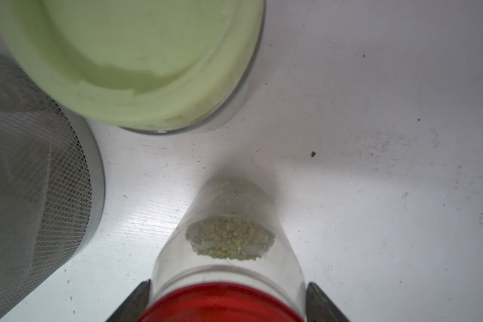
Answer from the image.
The bin at (0,162) right of the gripper?
A) Yes B) No
B) No
does the gripper need to shift left to line up with the pale green lid at (130,62)
A) No B) Yes
B) Yes
For the gripper to line up with the pale green lid at (130,62), what vertical move in the end effector's frame is needed?
A) 9.0 centimetres up B) 9.0 centimetres down
A) 9.0 centimetres up
What distance along the pointing axis separates the jaws from the bin at (0,162)?
A) 3.5 centimetres B) 6.4 centimetres C) 1.9 centimetres
A) 3.5 centimetres
Based on the hand-eye camera, up or down to aim at the bin at (0,162)?
A) up B) down
A) up
